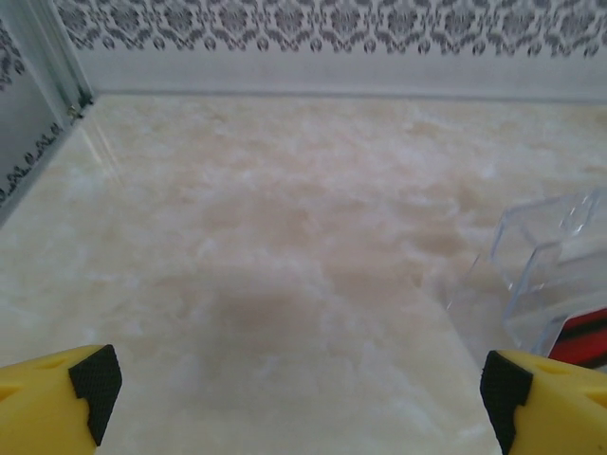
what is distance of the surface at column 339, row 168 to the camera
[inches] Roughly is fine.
13 in
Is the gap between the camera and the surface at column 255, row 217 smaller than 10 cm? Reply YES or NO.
NO
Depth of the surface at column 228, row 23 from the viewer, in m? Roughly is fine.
0.40 m
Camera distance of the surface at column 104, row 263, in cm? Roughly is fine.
28 cm
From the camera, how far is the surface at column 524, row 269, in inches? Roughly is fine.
11 in
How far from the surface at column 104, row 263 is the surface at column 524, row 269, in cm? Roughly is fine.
31 cm
